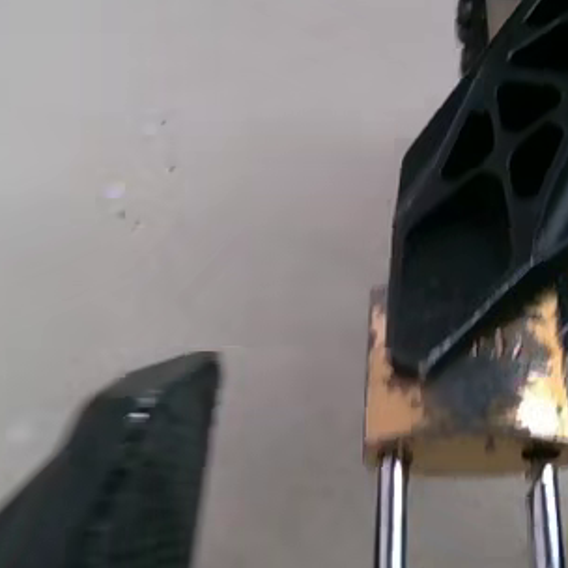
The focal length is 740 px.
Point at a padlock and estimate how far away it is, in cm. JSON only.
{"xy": [490, 415], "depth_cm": 8.5}
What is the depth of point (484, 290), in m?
0.088
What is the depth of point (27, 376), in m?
0.186
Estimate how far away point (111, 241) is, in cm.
21.9
